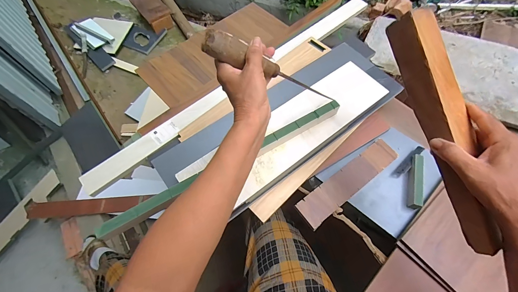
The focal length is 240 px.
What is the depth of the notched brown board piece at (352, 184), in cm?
53.2
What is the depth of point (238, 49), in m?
0.348
